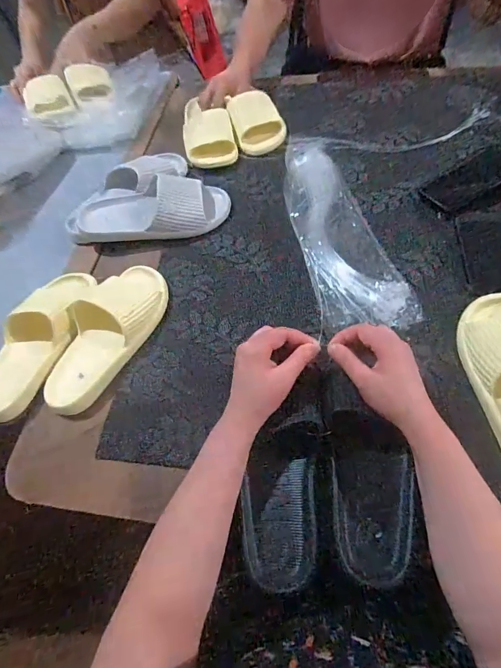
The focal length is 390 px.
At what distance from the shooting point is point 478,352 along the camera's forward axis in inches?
18.59

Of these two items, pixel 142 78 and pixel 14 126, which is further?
pixel 142 78

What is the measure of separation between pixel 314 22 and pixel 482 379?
36.99 inches

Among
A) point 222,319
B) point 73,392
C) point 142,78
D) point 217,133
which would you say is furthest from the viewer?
point 142,78

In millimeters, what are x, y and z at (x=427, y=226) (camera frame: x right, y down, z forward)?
(291, -176, 633)

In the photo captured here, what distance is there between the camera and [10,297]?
67.5cm

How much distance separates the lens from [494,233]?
2.008 ft

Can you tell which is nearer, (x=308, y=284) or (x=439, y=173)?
(x=308, y=284)

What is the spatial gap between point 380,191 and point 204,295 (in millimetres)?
372

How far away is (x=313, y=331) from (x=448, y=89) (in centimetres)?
67.5

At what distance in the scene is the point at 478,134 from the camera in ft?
2.413

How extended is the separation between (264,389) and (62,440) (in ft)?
0.920

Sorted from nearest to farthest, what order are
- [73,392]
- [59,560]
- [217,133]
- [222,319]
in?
[59,560]
[73,392]
[222,319]
[217,133]

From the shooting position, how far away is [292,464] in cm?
43.3

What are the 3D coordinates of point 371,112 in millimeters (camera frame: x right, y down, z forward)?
(253, -465, 810)

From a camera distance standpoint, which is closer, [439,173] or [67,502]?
[67,502]

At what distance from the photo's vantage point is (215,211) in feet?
2.241

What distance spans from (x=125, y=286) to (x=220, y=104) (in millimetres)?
463

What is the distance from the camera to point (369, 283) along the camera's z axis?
1.848 ft

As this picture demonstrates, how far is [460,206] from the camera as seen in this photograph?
64.2cm

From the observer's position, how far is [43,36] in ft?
3.595

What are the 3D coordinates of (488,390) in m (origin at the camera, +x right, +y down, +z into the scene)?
(0.276, 0.065, 0.448)

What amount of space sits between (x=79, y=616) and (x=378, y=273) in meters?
0.580
